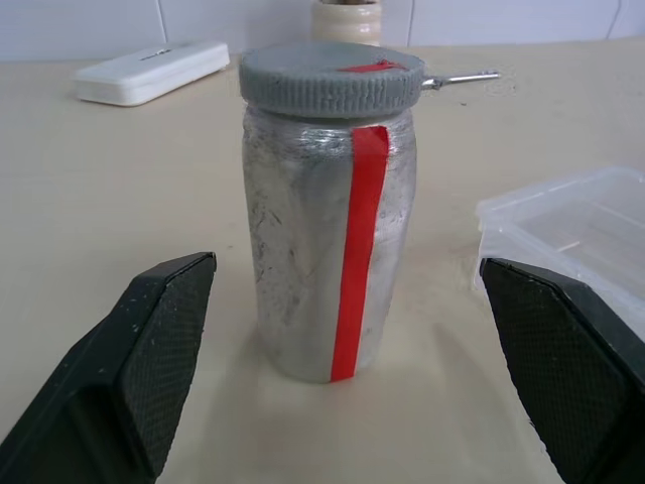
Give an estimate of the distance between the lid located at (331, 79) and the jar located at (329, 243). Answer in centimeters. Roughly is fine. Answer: 4
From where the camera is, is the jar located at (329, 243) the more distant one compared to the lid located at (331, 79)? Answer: yes
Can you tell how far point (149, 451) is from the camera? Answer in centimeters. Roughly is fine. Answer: 6
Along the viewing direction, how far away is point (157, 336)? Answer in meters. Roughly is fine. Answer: 0.07
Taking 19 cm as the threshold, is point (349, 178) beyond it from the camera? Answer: no
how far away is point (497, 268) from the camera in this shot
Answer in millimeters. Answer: 95
